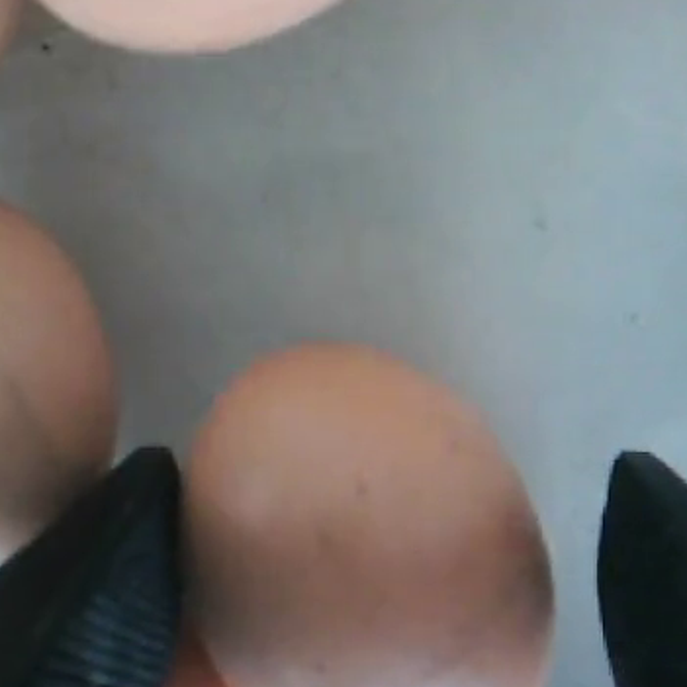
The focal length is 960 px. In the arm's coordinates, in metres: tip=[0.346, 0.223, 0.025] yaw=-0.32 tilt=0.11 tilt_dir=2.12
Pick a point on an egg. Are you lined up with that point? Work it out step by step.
Egg: at (359, 558)
Where the gripper would land: (400, 516)
Offset right in the image ≈ -0.003 m
Offset up in the image ≈ 0.009 m (measured parallel to the ground, though from here the point appears below the landing spot)
Image right, in the arm's axes = (cos(yaw), sin(yaw)) = (cos(-0.32), sin(-0.32)) = (0.949, -0.315)
Image up, in the arm's axes = (-sin(yaw), cos(yaw)) = (0.315, 0.949)
Move = offset right * image right + offset up * image up = -0.003 * (0.949, -0.315) + 0.009 * (0.315, 0.949) = (0.000, 0.009) m
Target = tip + move = (0.346, 0.223) + (0.000, 0.009) = (0.346, 0.232) m
Distance to move = sqrt(0.000^2 + 0.009^2) = 0.009 m
Lined up (within 0.02 m)? 0.009 < 0.02, so yes
